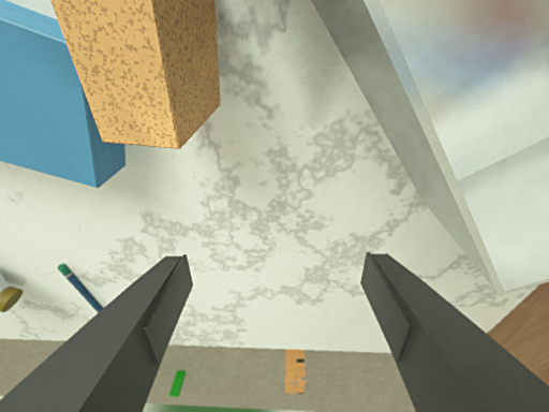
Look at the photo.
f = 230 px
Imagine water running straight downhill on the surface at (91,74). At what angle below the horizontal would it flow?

approximately 0°

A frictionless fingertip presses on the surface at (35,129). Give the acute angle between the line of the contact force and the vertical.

approximately 0°

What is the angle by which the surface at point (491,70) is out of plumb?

approximately 90°

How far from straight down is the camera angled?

approximately 37°

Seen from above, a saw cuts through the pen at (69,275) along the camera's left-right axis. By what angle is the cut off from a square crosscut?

approximately 5°

